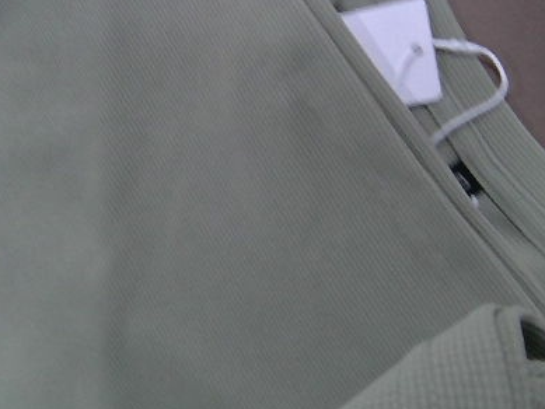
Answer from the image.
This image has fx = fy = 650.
Depth estimate for the spot at pixel <331, 308>, please.
26.6 cm
What's the depth to the spot at pixel <252, 126>?
26.7 cm
Compute the depth of the spot at pixel <112, 297> in camera coordinates.
28.5 cm
What's the depth to the spot at pixel <7, 90>?
28.8 cm
